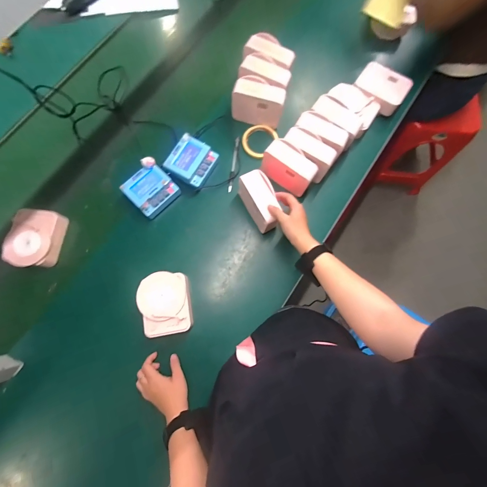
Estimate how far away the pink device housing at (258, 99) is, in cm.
65.6
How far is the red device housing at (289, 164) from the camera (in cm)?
62.5
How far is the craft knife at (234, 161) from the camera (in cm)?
67.8
